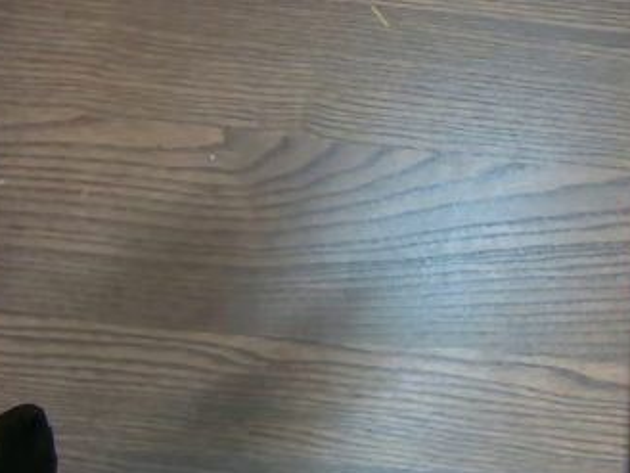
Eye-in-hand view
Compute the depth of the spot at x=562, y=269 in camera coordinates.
approximately 378 millimetres
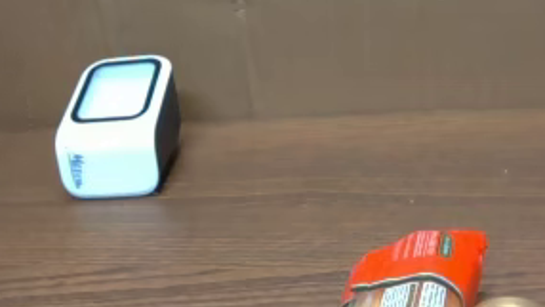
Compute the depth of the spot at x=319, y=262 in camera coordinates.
approximately 421 millimetres
